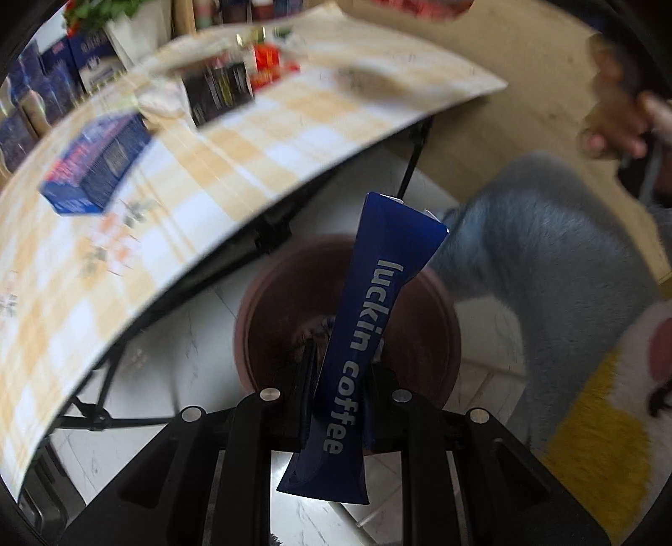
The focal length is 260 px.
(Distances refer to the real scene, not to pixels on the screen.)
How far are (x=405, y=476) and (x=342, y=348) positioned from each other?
51 mm

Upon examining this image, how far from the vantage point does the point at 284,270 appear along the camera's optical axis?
11.98 inches

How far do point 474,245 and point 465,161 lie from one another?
0.55 metres

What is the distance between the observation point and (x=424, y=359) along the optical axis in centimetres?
33.8

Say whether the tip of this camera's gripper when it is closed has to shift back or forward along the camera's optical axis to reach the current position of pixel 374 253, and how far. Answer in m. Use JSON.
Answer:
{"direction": "back", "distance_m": 0.038}

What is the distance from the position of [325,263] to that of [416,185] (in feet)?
2.15

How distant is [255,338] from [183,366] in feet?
1.34

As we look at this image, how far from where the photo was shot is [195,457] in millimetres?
50

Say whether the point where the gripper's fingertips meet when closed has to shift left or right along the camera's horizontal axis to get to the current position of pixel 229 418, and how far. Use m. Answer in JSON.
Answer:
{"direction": "left", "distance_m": 0.033}

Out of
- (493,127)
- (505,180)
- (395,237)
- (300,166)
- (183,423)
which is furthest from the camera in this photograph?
(493,127)

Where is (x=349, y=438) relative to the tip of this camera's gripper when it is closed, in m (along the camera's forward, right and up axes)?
(-0.047, 0.006, -0.025)

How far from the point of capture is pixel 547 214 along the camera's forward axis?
0.20m

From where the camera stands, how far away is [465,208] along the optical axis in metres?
0.35

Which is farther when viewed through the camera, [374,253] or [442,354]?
[442,354]

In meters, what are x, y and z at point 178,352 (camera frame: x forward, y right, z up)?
(0.544, -0.388, -0.182)

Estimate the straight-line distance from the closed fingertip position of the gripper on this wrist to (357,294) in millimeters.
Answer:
49

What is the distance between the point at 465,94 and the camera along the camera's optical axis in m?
0.25

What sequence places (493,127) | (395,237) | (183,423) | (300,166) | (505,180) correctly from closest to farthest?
1. (183,423)
2. (395,237)
3. (300,166)
4. (505,180)
5. (493,127)

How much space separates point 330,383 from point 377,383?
1.7 cm

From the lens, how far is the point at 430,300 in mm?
319

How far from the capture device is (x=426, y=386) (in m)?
0.30

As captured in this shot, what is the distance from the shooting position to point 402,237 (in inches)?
3.60

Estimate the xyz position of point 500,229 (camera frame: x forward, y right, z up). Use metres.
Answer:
(0.270, 0.206, 0.062)

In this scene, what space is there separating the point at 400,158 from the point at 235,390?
939mm

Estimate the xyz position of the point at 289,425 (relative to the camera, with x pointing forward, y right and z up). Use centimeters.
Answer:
(6.7, -1.3, -4.3)

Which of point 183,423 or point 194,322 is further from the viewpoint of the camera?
point 194,322

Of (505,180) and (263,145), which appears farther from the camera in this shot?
(505,180)
